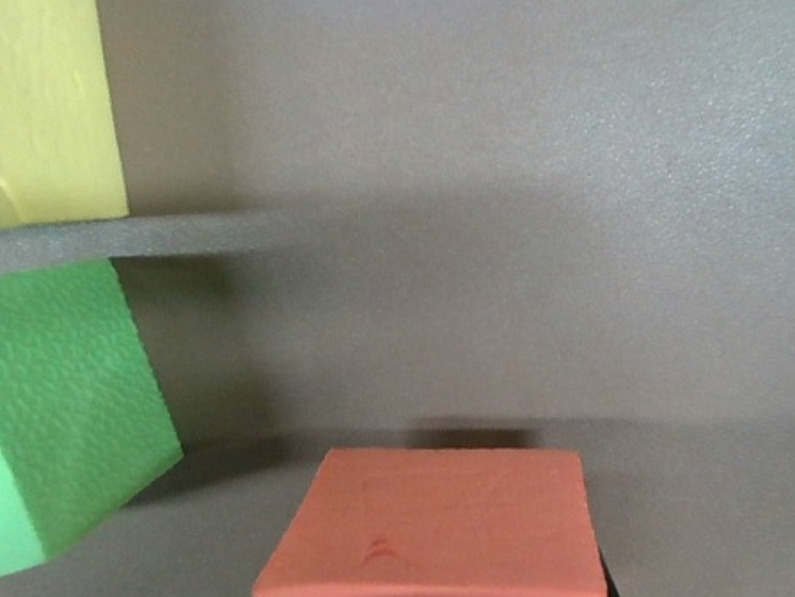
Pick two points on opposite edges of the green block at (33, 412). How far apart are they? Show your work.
Physical span ≈ 6.1 cm
Edge pixels: (13, 274), (55, 553)
Span in the image = sqrt((55 - 13)^2 + (553 - 274)^2) = 282 px
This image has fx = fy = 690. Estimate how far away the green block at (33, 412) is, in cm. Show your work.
Depth = focal length * physical span / span in the image = 690 * 6.1 / 282 = 14.9 cm
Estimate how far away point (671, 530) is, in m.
0.199
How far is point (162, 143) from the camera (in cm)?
18.3
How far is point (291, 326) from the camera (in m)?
0.191
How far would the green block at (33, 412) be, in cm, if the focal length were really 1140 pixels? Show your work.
Depth = focal length * physical span / span in the image = 1140 * 6.1 / 282 = 24.7 cm
